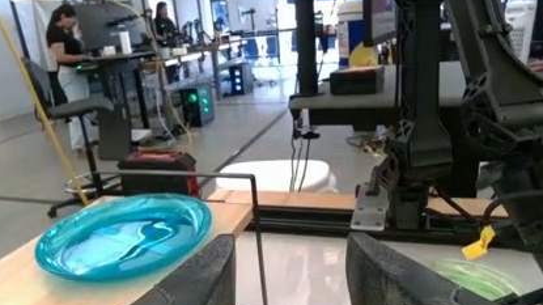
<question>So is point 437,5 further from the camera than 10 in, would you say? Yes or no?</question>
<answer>yes</answer>
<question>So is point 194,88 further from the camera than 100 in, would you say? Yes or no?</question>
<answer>yes</answer>
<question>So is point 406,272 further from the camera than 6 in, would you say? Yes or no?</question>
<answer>no</answer>
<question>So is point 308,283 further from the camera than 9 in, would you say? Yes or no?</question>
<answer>yes</answer>
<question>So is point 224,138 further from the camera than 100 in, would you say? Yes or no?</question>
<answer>yes</answer>
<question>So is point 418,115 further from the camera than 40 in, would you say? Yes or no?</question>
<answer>no</answer>
